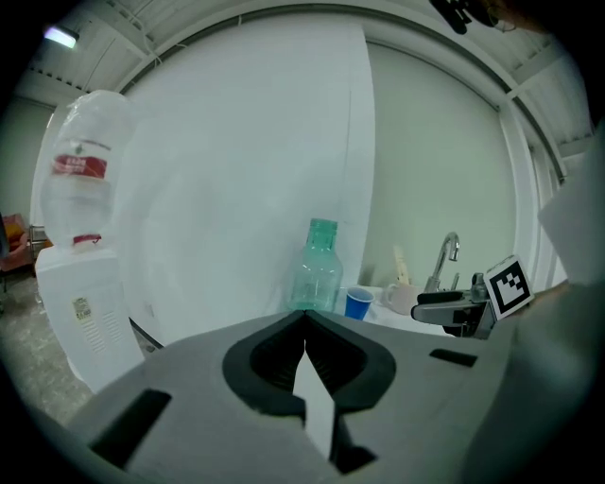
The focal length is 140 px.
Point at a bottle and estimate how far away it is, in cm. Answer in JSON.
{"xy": [317, 267], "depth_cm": 30.6}
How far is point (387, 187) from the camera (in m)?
0.544
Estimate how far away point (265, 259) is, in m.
0.463
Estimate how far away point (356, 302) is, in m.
0.320
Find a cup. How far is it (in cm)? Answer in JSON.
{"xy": [358, 303], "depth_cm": 31.9}
